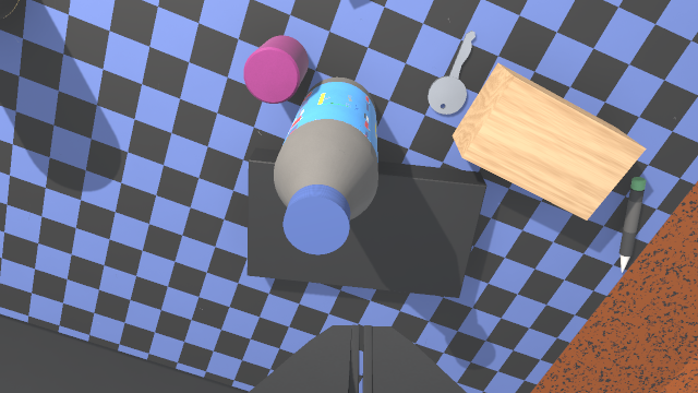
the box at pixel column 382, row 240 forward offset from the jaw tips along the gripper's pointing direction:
23.0cm
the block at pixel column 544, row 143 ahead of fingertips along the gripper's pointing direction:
21.0cm
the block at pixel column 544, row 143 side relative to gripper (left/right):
right
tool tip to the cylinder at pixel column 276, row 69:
21.5cm
